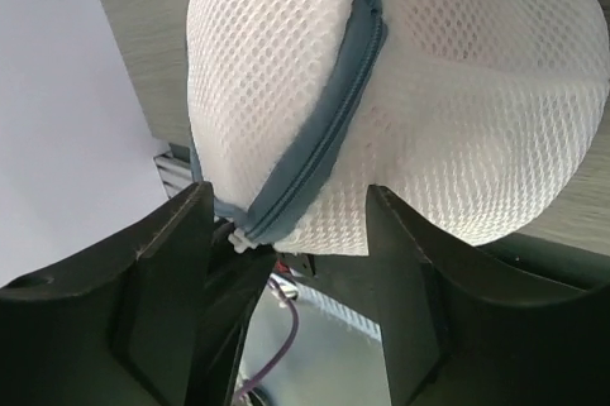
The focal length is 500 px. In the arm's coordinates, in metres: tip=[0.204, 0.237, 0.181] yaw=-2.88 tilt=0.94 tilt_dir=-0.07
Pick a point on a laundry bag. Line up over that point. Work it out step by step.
Laundry bag: pixel (391, 36)
Spot straight below the gripper: (313, 182)
Gap right in the image ~ -0.004 m
Gap up in the image ~ 0.040 m
Image right, in the arm's axes = (cos(yaw), sin(yaw)) = (cos(-2.88), sin(-2.88)) = (-0.966, -0.259)
Image up, in the arm's axes = (-sin(yaw), cos(yaw)) = (0.259, -0.966)
Move = gap right * image right + gap up * image up = -0.004 * (-0.966, -0.259) + 0.040 * (0.259, -0.966) = (0.014, -0.038) m
New position = tip + move = (0.204, 0.237) + (0.014, -0.038) = (0.218, 0.199) m
Distance to move = sqrt(0.014**2 + (-0.038)**2) = 0.040 m
Lined up before the move (within 0.02 m)? 0.040 >= 0.02, so no
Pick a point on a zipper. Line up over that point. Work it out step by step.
Zipper: pixel (253, 232)
Spot straight below the gripper: (313, 182)
Gap right in the image ~ -0.006 m
Gap up in the image ~ -0.013 m
Image right, in the arm's axes = (cos(yaw), sin(yaw)) = (cos(-2.88), sin(-2.88)) = (-0.966, -0.259)
Image up, in the arm's axes = (-sin(yaw), cos(yaw)) = (0.259, -0.966)
Move = gap right * image right + gap up * image up = -0.006 * (-0.966, -0.259) + (-0.013) * (0.259, -0.966) = (0.002, 0.014) m
New position = tip + move = (0.204, 0.237) + (0.002, 0.014) = (0.206, 0.251) m
Distance to move = sqrt(0.002**2 + 0.014**2) = 0.014 m
Lined up before the move (within 0.02 m)? 0.014 < 0.02, so yes
